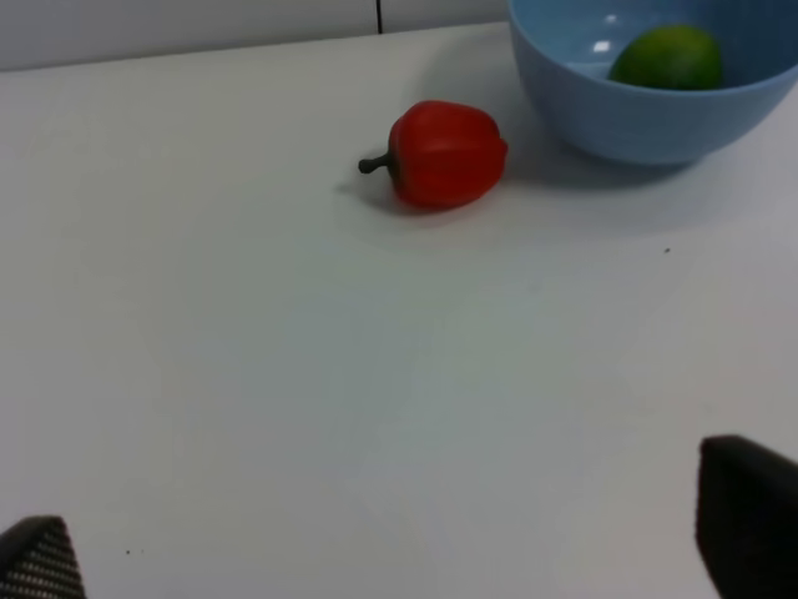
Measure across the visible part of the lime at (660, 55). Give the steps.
Actual span ≈ 6.1 cm
Endpoints: (620, 53), (719, 59)
Span in the image = √((719 - 620)² + (59 - 53)²) = 99 px
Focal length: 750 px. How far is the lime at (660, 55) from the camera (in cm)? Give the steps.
Depth = focal length × actual span / span in the image = 750 × 6.1 / 99 = 46.2 cm
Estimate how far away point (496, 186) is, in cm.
52.7
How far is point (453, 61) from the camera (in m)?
0.626
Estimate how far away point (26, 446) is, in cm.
39.5
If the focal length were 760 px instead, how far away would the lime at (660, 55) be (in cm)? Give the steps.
Depth = focal length × actual span / span in the image = 760 × 6.1 / 99 = 46.8 cm
